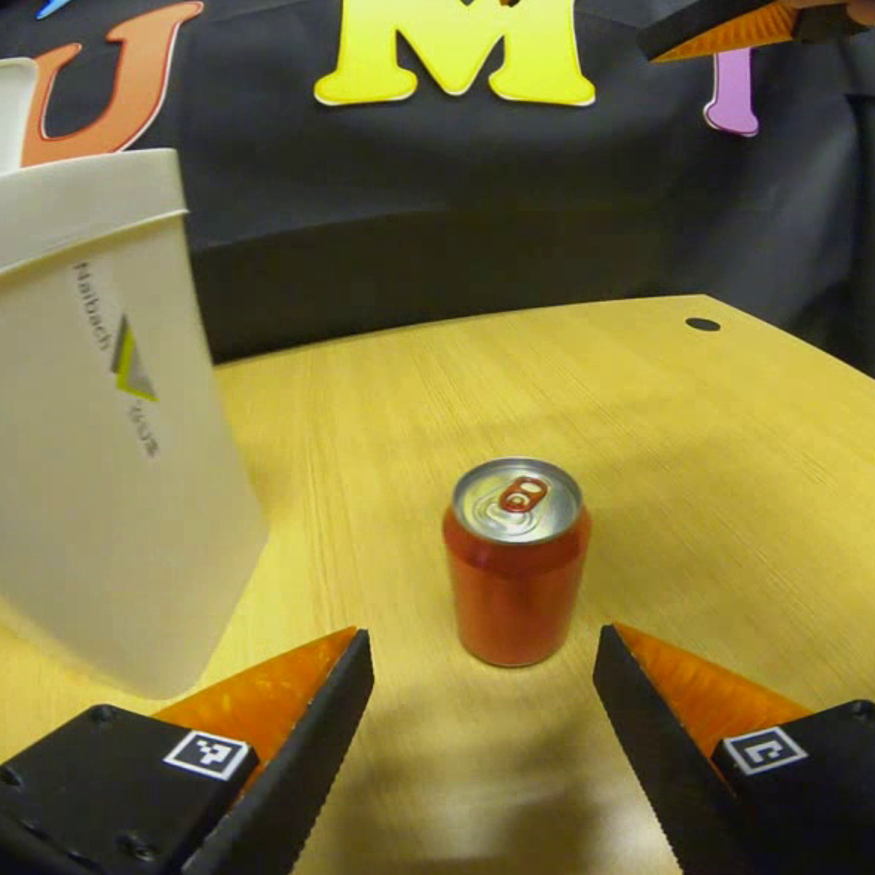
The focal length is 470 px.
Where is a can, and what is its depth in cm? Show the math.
Pixel: (517, 560)
Opposite edges: (449, 563), (583, 563)
Size in the image = 583 - 449 = 134 px
True size ≈ 5.1 cm
Distance from the camera = focal length * true size / size in the image = 470 * 5.1 / 134 = 17.9 cm
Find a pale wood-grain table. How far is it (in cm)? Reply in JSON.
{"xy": [805, 495], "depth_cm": 32.5}
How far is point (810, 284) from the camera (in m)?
0.66
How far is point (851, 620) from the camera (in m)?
0.23
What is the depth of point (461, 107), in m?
0.41
